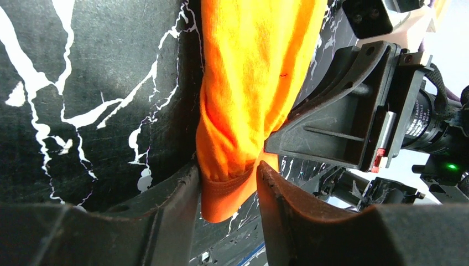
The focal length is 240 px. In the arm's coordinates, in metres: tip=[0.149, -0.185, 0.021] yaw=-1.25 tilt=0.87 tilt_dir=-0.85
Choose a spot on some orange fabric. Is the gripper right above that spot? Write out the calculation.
Orange fabric: at (261, 33)
Going straight down, the gripper lands at: (226, 163)
Gap right in the picture ≈ 0.020 m
Gap up in the picture ≈ 0.075 m
Picture right, in the arm's axes = (cos(yaw), sin(yaw)) = (cos(-1.25), sin(-1.25)) = (0.315, -0.949)
Picture up, in the arm's axes = (-sin(yaw), cos(yaw)) = (0.949, 0.315)
Move = gap right × picture right + gap up × picture up = 0.020 × (0.315, -0.949) + 0.075 × (0.949, 0.315) = (0.077, 0.005) m
Target = tip + move = (0.149, -0.185) + (0.077, 0.005) = (0.226, -0.180) m
Distance to move = √(0.077² + 0.005²) = 0.077 m
Lined up (within 0.02 m)? 0.077 ≥ 0.02, so no
